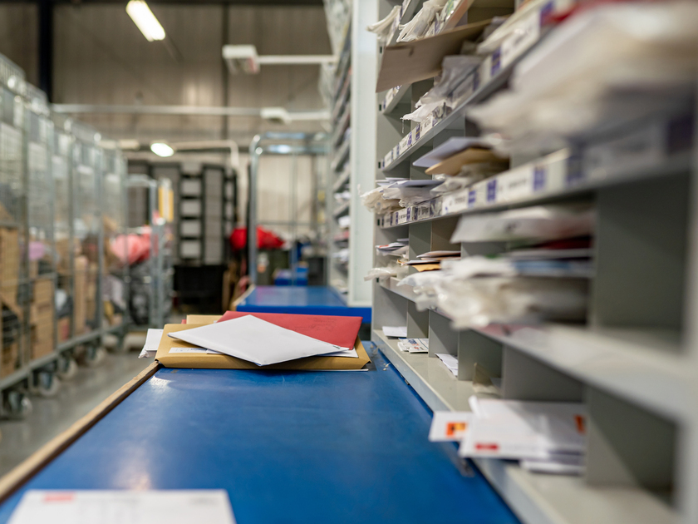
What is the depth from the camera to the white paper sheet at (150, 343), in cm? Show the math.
Edge pixels: (156, 328), (146, 357)
Physical size across the line of sight ≈ 8.1 cm
Apparent size = √((156 - 146)² + (357 - 328)²) = 31 px
Focal length ≈ 490 px
Depth = focal length × physical size / apparent size = 490 × 8.1 / 31 = 128.0 cm
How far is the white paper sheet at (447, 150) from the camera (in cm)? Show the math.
Edge pixels: (412, 164), (485, 141)
Physical size across the line of sight ≈ 11.0 cm
Apparent size = √((485 - 412)² + (164 - 141)²) = 77 px
Depth = focal length × physical size / apparent size = 490 × 11.0 / 77 = 70.0 cm
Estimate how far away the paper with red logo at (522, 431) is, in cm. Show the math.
Edge pixels: (467, 426), (585, 432)
Physical size across the line of sight ≈ 15.2 cm
Apparent size = √((585 - 467)² + (432 - 426)²) = 118 px
Depth = focal length × physical size / apparent size = 490 × 15.2 / 118 = 63.1 cm
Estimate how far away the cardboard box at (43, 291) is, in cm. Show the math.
Edge pixels: (43, 278), (43, 303)
Physical size across the line of sight ≈ 18.4 cm
Apparent size = 303 - 278 = 25 px
Depth = focal length × physical size / apparent size = 490 × 18.4 / 25 = 360.6 cm
